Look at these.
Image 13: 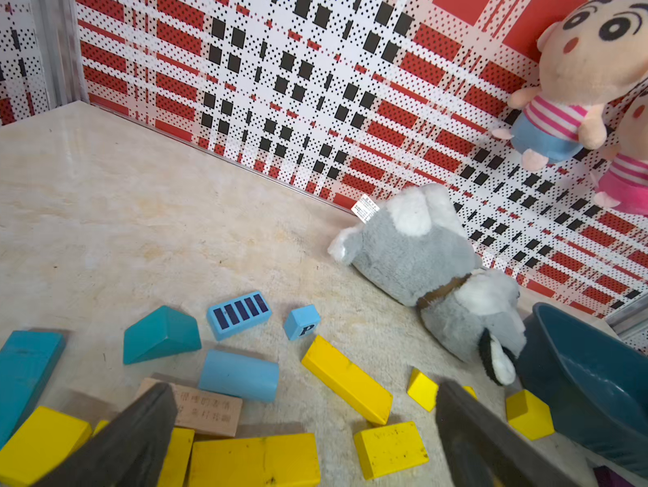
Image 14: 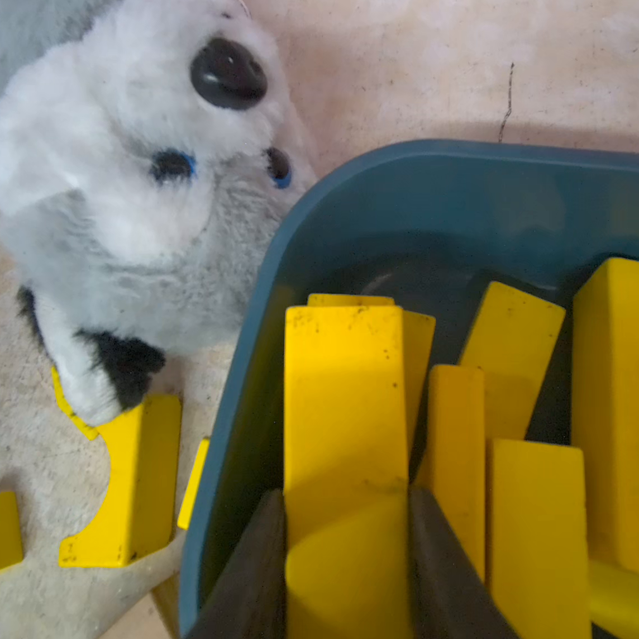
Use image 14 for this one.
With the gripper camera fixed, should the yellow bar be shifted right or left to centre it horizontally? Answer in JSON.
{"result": "left"}
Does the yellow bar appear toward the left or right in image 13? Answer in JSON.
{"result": "left"}
